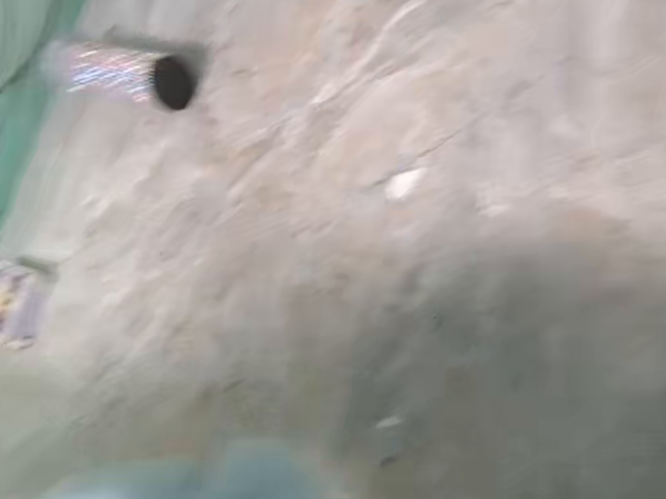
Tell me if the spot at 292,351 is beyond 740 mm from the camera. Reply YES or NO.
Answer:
NO
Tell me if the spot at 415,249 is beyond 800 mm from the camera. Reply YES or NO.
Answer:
NO
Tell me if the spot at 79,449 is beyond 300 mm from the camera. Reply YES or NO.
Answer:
YES
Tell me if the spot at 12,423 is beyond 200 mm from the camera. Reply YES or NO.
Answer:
YES
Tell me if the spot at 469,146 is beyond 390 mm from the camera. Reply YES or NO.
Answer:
NO
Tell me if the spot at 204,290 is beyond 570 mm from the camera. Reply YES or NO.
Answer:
NO
